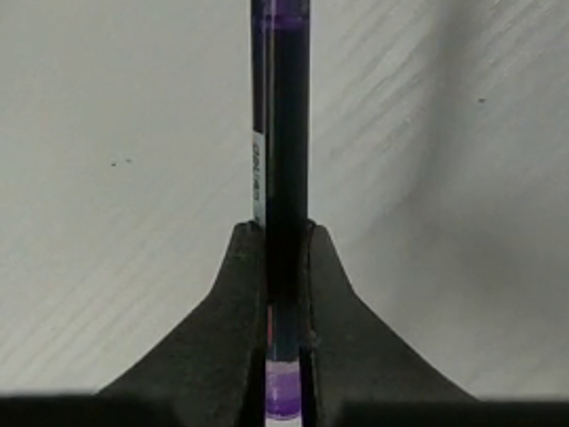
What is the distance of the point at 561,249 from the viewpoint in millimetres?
162

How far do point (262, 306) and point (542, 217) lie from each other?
0.255 feet

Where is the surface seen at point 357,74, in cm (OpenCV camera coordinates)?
(1.6, -3.0, 17.5)

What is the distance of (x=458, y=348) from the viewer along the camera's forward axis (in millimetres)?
177

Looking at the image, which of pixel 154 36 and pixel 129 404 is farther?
pixel 154 36

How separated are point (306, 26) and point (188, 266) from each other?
0.303ft

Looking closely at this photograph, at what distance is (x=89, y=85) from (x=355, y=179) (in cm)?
7.7

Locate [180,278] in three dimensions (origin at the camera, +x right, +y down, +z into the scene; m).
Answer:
(-0.026, 0.016, 0.208)

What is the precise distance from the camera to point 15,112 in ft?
0.736

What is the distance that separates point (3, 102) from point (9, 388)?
0.083 metres

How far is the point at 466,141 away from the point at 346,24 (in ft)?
0.118

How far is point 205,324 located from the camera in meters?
0.102

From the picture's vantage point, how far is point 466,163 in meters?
0.168

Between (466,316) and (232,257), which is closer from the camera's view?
(232,257)

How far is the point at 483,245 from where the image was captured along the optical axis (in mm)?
170

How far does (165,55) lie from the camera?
19.7cm

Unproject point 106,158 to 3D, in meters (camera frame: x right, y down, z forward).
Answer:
(-0.046, -0.014, 0.212)

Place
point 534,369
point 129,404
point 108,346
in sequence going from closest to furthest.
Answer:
point 129,404, point 534,369, point 108,346

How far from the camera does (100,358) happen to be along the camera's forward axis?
0.226 metres

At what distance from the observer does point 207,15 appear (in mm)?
190

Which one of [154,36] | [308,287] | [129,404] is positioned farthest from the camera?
[154,36]

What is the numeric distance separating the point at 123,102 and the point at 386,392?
14.3cm
